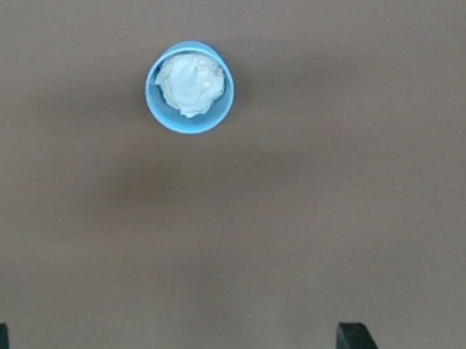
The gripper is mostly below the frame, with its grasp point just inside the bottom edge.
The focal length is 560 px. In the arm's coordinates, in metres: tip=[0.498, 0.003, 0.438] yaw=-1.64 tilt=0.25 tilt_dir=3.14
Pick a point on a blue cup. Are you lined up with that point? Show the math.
Blue cup: at (202, 122)
Going straight down, the gripper lands at: (190, 55)
Error right in the picture: about 0.010 m
Error up in the picture: about -0.058 m
Picture right, in the arm's axes = (cos(yaw), sin(yaw)) = (cos(-1.64), sin(-1.64)) = (-0.069, -0.998)
Picture up, in the arm's axes = (-sin(yaw), cos(yaw)) = (0.998, -0.069)
Move = error right * picture right + error up * picture up = 0.010 * (-0.069, -0.998) + (-0.058) * (0.998, -0.069) = (-0.059, -0.006) m
New position = tip + move = (0.498, 0.003) + (-0.059, -0.006) = (0.439, -0.003) m
Length of the move = sqrt((-0.059)^2 + (-0.006)^2) = 0.059 m
Lined up (within 0.02 m)? 0.059 >= 0.02, so no
